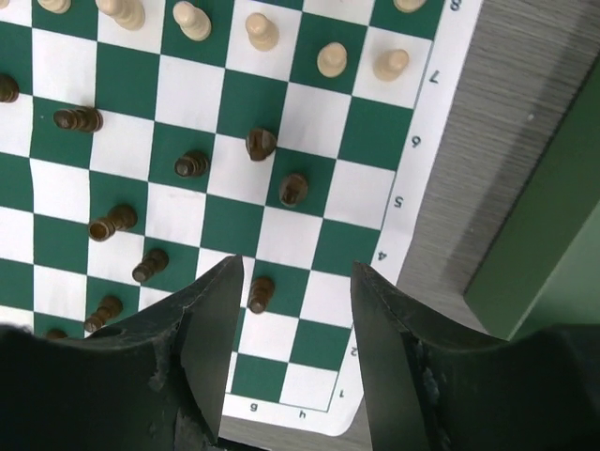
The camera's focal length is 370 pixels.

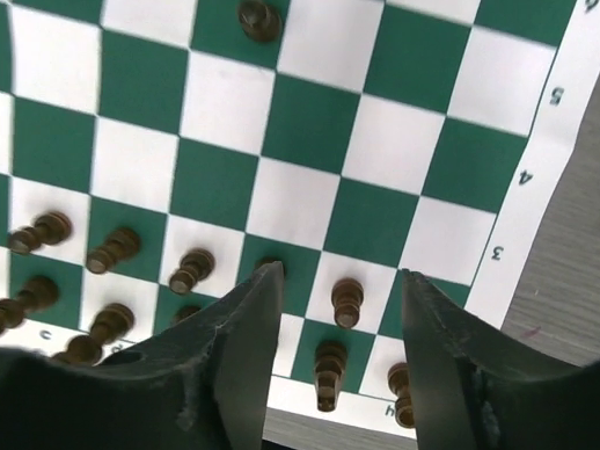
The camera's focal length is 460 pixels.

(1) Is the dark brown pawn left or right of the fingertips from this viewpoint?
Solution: left
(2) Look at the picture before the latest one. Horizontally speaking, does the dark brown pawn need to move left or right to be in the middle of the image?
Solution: right
